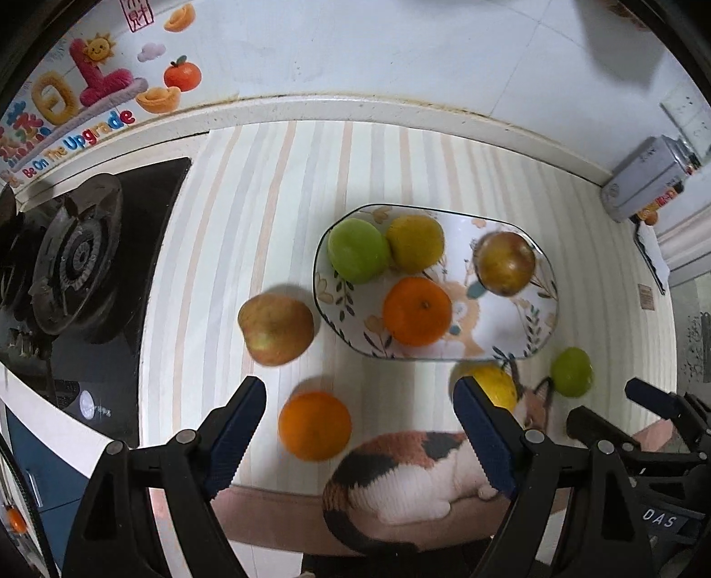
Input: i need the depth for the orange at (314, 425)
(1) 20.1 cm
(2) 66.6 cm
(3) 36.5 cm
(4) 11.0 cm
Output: (1) 20.1 cm
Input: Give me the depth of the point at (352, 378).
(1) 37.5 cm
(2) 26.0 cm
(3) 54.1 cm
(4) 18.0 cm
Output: (2) 26.0 cm
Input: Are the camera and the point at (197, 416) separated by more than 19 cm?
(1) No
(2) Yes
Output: (2) Yes
